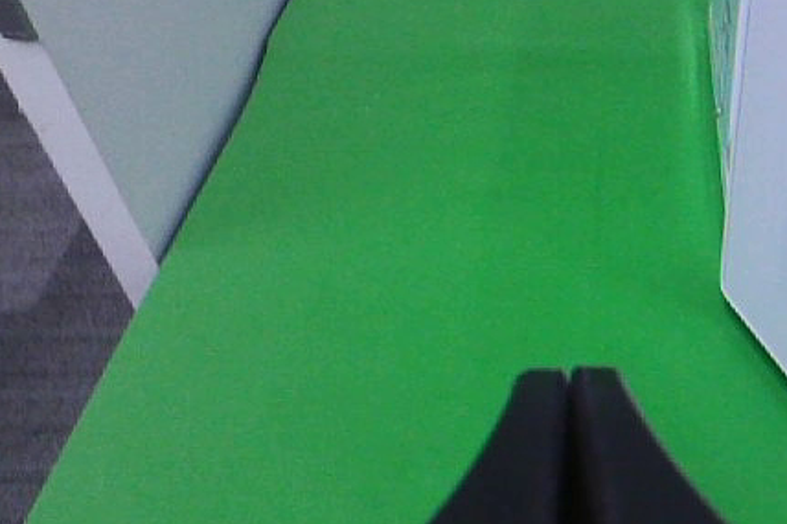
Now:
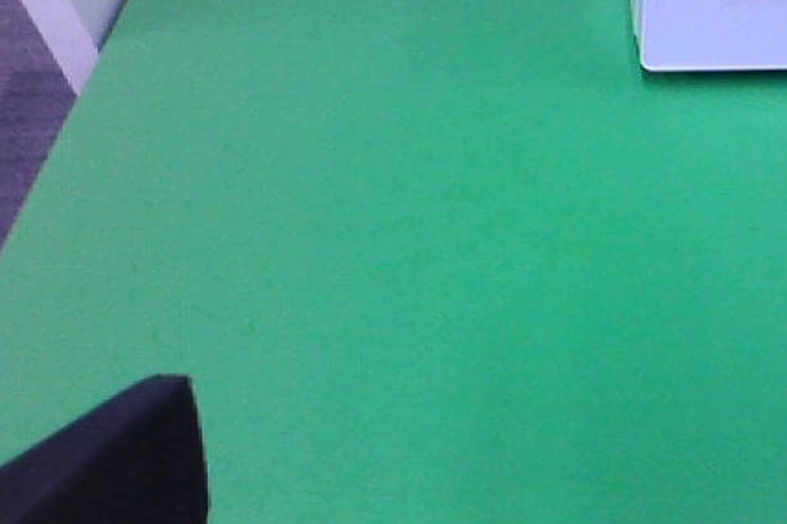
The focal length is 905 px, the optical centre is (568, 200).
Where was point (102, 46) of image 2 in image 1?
[162, 259]
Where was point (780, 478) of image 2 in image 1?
out of view
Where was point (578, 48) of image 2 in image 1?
[668, 274]
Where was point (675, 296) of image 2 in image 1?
out of view
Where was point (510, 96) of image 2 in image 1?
[592, 331]
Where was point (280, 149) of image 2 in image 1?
[340, 388]
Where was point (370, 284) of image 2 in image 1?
out of view
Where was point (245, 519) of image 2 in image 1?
out of view
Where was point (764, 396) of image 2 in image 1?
out of view
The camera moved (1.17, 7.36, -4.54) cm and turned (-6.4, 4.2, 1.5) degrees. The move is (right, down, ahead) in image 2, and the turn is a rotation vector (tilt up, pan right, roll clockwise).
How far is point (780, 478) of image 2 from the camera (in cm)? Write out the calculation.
In image 1: out of view, so can't triangulate
Estimated depth ≈ 36.3 cm
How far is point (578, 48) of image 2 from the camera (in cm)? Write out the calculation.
In image 1: (668, 274)
Lens distortion: small
Without the rotation = (668, 274) rotated by (6.4, -4.2, -1.5) degrees = (602, 171)
Shift in y = 171 − 48 = 123 px
Pixels from centre = 171 − 200 = -29 px
Depth = (focal length × move down − pixels from centre × move ahead) ÷ shift = (905 × 7.36 − (-29) × (-4.54)) ÷ 123 = (6660.8 − 131.66) ÷ 123 = 6529.14 ÷ 123 = 53.1 cm
